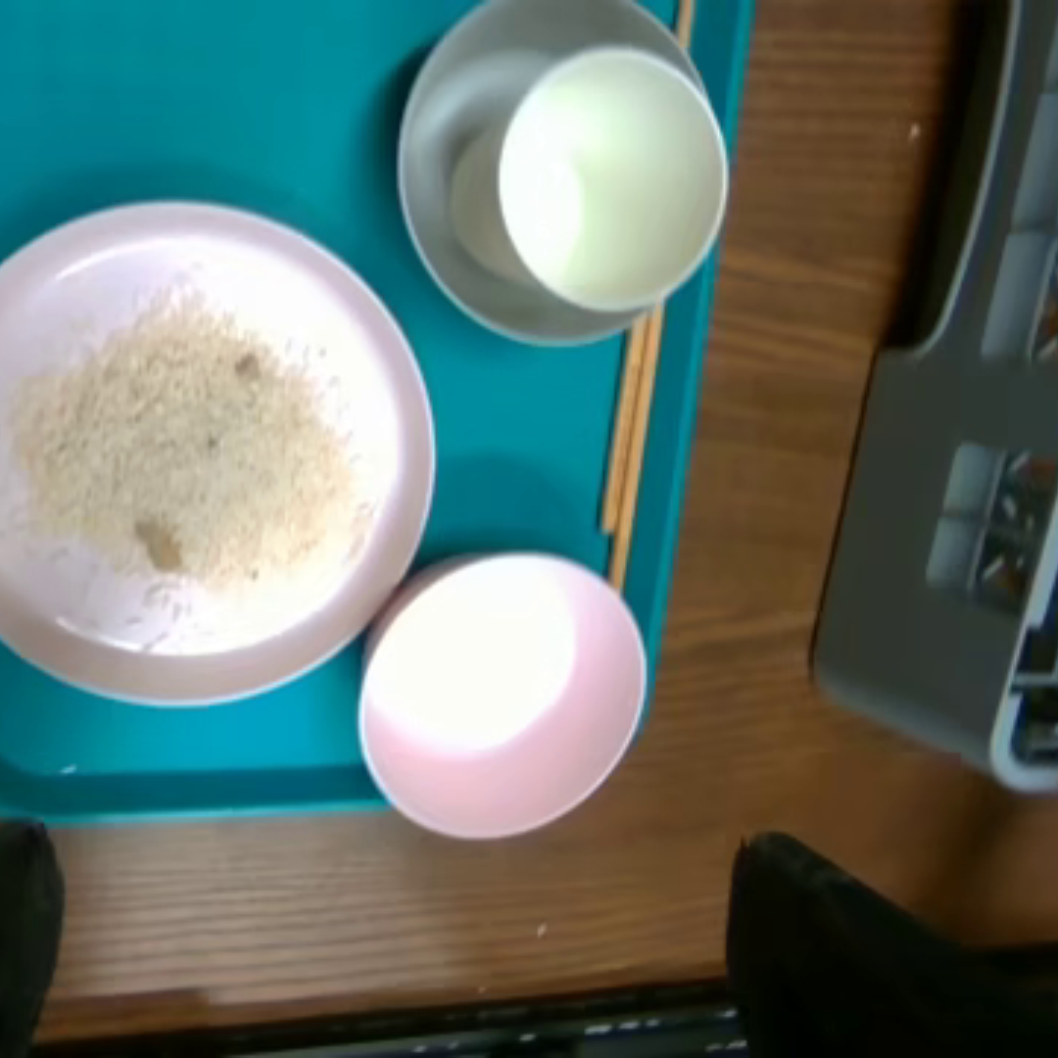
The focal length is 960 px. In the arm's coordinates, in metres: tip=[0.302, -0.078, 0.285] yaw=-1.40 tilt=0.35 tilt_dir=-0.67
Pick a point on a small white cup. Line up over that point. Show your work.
Small white cup: pixel (589, 186)
Going straight down, the gripper lands at: (204, 457)
Offset right in the picture ≈ 0.123 m
Offset up in the picture ≈ 0.094 m
Picture right, in the arm's axes = (cos(yaw), sin(yaw)) = (cos(-1.40), sin(-1.40)) = (0.170, -0.985)
Picture up, in the arm's axes = (-sin(yaw), cos(yaw)) = (0.985, 0.170)
Move = offset right × picture right + offset up × picture up = 0.123 × (0.170, -0.985) + 0.094 × (0.985, 0.170) = (0.114, -0.105) m
Target = tip + move = (0.302, -0.078) + (0.114, -0.105) = (0.416, -0.183) m
Length of the move = √(0.114² + (-0.105)²) = 0.155 m
Already lined up (within 0.02 m)? 0.155 ≥ 0.02, so no
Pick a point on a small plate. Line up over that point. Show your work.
Small plate: pixel (151, 642)
Going straight down, the gripper lands at: (204, 457)
Offset right in the picture ≈ -0.022 m
Offset up in the picture ≈ -0.075 m
Picture right, in the arm's axes = (cos(yaw), sin(yaw)) = (cos(-1.40), sin(-1.40)) = (0.170, -0.985)
Picture up, in the arm's axes = (-sin(yaw), cos(yaw)) = (0.985, 0.170)
Move = offset right × picture right + offset up × picture up = -0.022 × (0.170, -0.985) + (-0.075) × (0.985, 0.170) = (-0.078, 0.009) m
Target = tip + move = (0.302, -0.078) + (-0.078, 0.009) = (0.224, -0.069) m
Length of the move = √((-0.078)² + 0.009²) = 0.079 m
Already lined up (within 0.02 m)? 0.079 ≥ 0.02, so no
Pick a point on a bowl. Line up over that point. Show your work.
Bowl: pixel (504, 671)
Going straight down, the gripper lands at: (204, 457)
Offset right in the picture ≈ 0.127 m
Offset up in the picture ≈ -0.101 m
Picture right, in the arm's axes = (cos(yaw), sin(yaw)) = (cos(-1.40), sin(-1.40)) = (0.170, -0.985)
Picture up, in the arm's axes = (-sin(yaw), cos(yaw)) = (0.985, 0.170)
Move = offset right × picture right + offset up × picture up = 0.127 × (0.170, -0.985) + (-0.101) × (0.985, 0.170) = (-0.078, -0.142) m
Target = tip + move = (0.302, -0.078) + (-0.078, -0.142) = (0.224, -0.220) m
Length of the move = √((-0.078)² + (-0.142)²) = 0.162 m
Already lined up (within 0.02 m)? 0.162 ≥ 0.02, so no
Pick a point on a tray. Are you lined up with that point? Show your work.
Tray: pixel (92, 104)
Going straight down, the gripper lands at: (204, 457)
Offset right in the picture ≈ -0.033 m
Offset up in the picture ≈ 0.123 m
Picture right, in the arm's axes = (cos(yaw), sin(yaw)) = (cos(-1.40), sin(-1.40)) = (0.170, -0.985)
Picture up, in the arm's axes = (-sin(yaw), cos(yaw)) = (0.985, 0.170)
Move = offset right × picture right + offset up × picture up = -0.033 × (0.170, -0.985) + 0.123 × (0.985, 0.170) = (0.116, 0.053) m
Target = tip + move = (0.302, -0.078) + (0.116, 0.053) = (0.418, -0.025) m
Length of the move = √(0.116² + 0.053²) = 0.128 m
Lined up (within 0.02 m)? 0.128 ≥ 0.02, so no
